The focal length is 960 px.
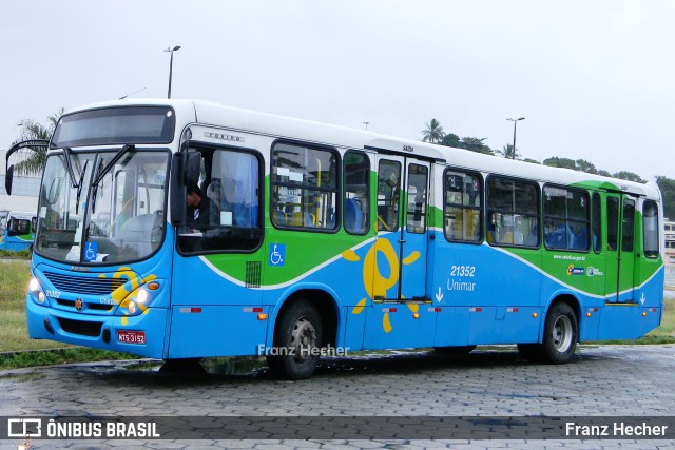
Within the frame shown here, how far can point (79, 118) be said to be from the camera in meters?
11.8

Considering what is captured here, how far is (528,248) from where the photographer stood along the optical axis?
1606 centimetres

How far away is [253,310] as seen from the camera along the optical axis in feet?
37.6

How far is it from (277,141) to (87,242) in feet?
8.62

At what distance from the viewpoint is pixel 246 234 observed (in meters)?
11.4

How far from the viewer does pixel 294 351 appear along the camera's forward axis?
476 inches

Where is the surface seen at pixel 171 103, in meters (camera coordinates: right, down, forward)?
(-1.90, -1.39, 10.94)

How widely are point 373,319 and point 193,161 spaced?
382 cm

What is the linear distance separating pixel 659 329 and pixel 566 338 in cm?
1116

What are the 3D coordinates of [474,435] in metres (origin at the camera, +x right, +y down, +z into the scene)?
(1.25, 1.93, 8.76)

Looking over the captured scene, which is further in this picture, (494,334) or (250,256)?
(494,334)

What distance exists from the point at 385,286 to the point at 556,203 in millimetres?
4883

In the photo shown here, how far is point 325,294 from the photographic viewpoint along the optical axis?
12523 mm

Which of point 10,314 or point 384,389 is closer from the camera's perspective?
point 384,389

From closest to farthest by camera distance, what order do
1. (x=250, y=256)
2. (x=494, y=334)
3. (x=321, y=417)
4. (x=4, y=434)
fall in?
1. (x=4, y=434)
2. (x=321, y=417)
3. (x=250, y=256)
4. (x=494, y=334)

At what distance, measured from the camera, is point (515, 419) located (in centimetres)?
983

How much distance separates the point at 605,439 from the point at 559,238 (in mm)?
8183

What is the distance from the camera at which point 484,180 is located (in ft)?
50.0

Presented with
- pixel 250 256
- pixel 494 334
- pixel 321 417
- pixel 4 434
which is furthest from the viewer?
pixel 494 334

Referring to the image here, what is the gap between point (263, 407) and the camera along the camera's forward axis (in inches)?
386

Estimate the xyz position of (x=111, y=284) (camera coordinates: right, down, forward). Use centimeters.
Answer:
(-252, 66, 1066)

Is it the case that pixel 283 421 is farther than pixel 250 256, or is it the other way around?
pixel 250 256

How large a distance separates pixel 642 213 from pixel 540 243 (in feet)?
11.9
